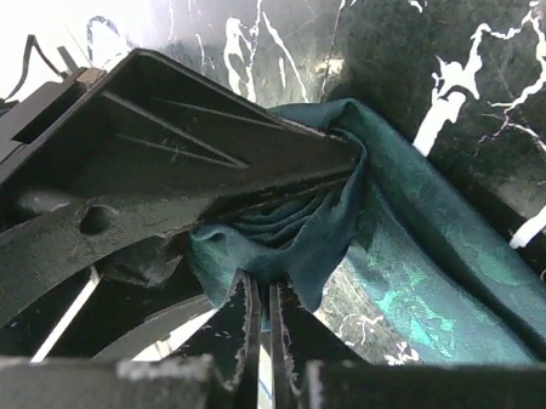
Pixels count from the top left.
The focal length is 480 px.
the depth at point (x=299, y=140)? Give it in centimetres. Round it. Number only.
15

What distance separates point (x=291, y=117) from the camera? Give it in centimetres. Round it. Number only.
16

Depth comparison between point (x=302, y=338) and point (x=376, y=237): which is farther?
point (x=376, y=237)

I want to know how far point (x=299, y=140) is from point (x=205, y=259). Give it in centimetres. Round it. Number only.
5

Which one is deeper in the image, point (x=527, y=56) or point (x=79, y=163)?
point (x=79, y=163)

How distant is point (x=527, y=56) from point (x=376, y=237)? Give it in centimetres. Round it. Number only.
7

